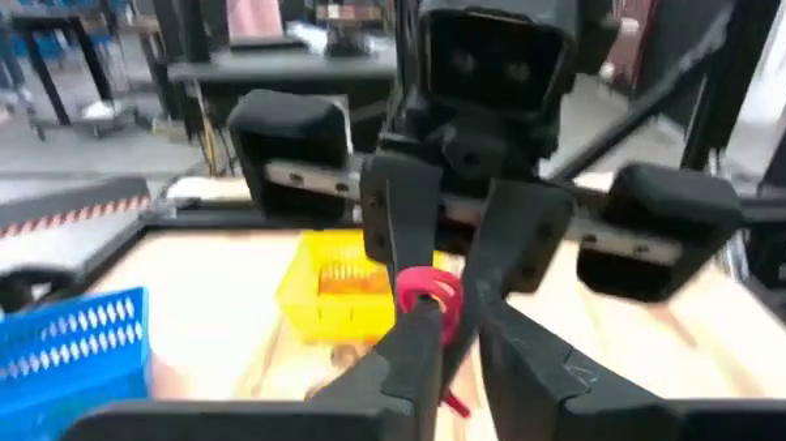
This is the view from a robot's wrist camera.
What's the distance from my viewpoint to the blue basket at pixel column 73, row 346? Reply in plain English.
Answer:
The depth of the blue basket at pixel column 73, row 346 is 36.5 cm.
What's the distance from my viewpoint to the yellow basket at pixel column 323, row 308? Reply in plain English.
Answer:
The depth of the yellow basket at pixel column 323, row 308 is 36.7 cm.
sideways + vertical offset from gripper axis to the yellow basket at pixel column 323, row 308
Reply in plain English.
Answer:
To center the yellow basket at pixel column 323, row 308 on the tool axis, the gripper moves 9.6 cm to the left and 12.7 cm down.
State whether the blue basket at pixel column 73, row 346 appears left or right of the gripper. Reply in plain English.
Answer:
To bring the tool in line with the blue basket at pixel column 73, row 346, nudge it left.
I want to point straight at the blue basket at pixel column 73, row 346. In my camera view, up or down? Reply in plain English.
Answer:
Pointing the TCP at the blue basket at pixel column 73, row 346 means moving it in the image down.
